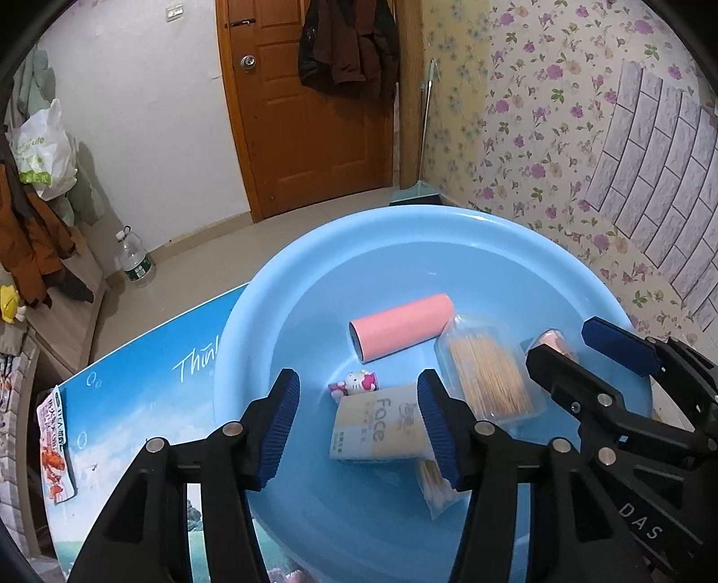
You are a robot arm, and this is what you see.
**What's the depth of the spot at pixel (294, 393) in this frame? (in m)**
Approximately 0.107 m

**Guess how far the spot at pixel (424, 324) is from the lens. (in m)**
Approximately 0.213 m

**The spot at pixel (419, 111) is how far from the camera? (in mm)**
Approximately 1151 mm

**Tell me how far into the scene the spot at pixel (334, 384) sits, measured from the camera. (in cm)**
Approximately 19.9 cm

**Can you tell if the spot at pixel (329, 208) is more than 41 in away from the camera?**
Yes

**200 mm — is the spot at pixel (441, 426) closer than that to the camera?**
Yes

